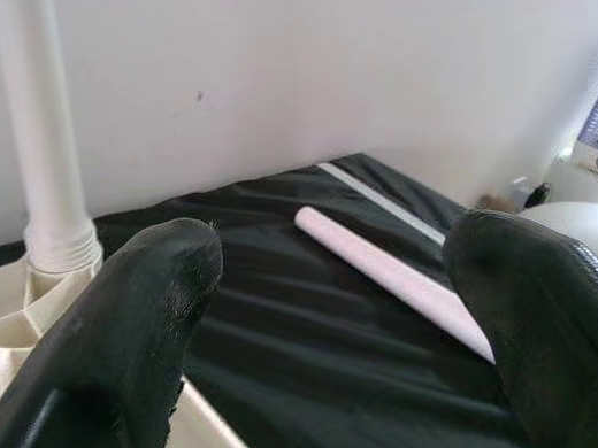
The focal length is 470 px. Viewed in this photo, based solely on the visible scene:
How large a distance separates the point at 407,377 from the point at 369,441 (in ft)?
0.237

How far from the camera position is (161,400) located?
7.0 centimetres

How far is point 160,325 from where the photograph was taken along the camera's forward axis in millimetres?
69

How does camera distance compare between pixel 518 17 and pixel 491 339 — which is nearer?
pixel 491 339

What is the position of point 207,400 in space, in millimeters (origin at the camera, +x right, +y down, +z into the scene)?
(-67, 129, 338)

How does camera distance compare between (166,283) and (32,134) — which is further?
(32,134)

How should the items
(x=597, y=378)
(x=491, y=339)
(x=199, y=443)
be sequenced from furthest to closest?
(x=199, y=443), (x=491, y=339), (x=597, y=378)

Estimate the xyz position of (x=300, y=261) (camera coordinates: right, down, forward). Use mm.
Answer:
(1, 40, 500)

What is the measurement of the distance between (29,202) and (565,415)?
1.166ft

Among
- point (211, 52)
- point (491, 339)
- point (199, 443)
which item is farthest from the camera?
point (211, 52)

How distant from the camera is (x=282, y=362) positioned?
38.6 centimetres

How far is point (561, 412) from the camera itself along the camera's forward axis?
68mm

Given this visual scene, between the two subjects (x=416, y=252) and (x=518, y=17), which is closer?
(x=416, y=252)

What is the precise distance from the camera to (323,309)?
0.444 meters

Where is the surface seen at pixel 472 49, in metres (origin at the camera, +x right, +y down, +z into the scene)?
(0.301, -0.304, 0.806)

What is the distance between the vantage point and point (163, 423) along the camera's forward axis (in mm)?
73

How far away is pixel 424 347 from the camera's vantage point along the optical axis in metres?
0.418

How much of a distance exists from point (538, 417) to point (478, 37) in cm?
85.8

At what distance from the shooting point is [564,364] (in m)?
0.066

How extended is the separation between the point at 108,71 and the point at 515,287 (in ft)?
1.464

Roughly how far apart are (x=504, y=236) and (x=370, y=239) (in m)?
0.468

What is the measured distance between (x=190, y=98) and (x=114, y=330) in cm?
48.0

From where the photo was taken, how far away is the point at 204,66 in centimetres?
49.8
